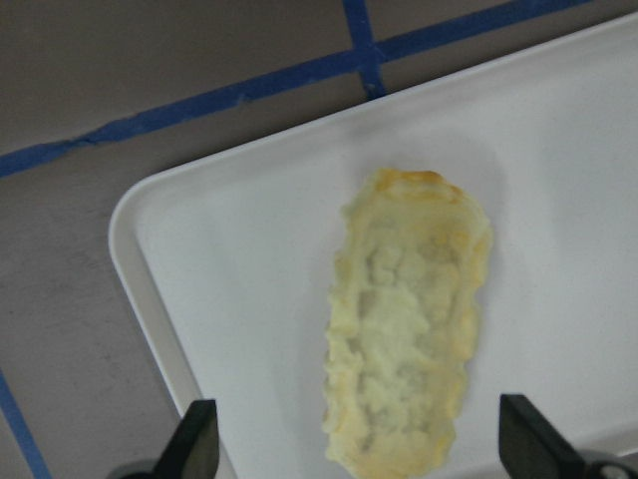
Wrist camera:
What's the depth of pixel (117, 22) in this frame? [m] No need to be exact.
0.21 m
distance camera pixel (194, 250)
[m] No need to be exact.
0.23 m
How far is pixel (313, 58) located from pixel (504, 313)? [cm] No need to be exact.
16 cm
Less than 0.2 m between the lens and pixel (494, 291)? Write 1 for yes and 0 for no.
0
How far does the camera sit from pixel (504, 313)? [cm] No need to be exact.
24 cm
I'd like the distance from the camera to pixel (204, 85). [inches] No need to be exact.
9 in
